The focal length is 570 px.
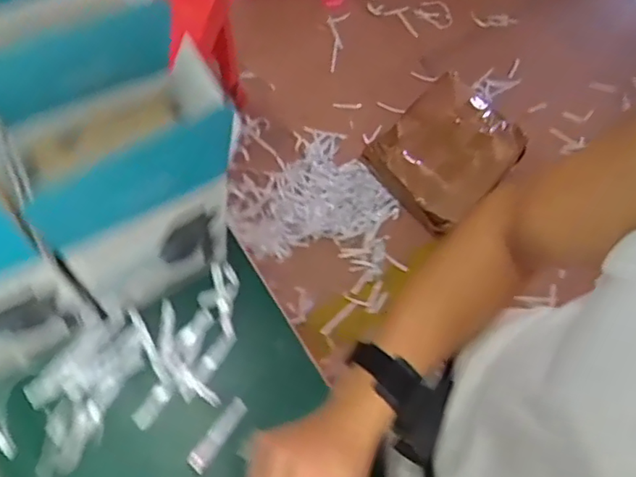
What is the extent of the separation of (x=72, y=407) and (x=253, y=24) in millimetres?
1407

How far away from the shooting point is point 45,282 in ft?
1.541

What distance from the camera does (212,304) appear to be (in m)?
0.678

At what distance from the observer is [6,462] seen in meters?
0.592

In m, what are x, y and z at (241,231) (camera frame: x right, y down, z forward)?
(-0.210, -0.019, 1.561)

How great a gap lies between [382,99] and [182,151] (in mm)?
1540

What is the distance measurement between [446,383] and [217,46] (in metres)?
1.176

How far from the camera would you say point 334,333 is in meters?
1.460

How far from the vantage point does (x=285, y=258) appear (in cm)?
153.2

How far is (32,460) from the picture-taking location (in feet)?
1.961

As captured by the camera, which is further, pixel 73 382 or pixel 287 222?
pixel 287 222

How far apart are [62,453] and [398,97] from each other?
1528mm

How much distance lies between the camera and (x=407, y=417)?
1.543 ft

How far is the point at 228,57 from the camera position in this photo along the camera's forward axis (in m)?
1.471

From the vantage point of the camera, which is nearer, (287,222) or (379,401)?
(379,401)

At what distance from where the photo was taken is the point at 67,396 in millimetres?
626

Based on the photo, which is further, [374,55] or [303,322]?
[374,55]

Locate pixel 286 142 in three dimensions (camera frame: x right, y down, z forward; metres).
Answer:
(-0.096, -0.293, 1.736)

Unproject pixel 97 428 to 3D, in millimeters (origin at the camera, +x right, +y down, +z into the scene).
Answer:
(-236, 202, 608)

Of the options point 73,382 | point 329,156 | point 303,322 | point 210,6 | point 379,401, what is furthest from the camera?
point 329,156

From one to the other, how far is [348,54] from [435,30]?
0.294 metres

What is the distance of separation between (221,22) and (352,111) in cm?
52.7

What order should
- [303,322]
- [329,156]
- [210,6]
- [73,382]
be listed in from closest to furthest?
[73,382], [210,6], [303,322], [329,156]
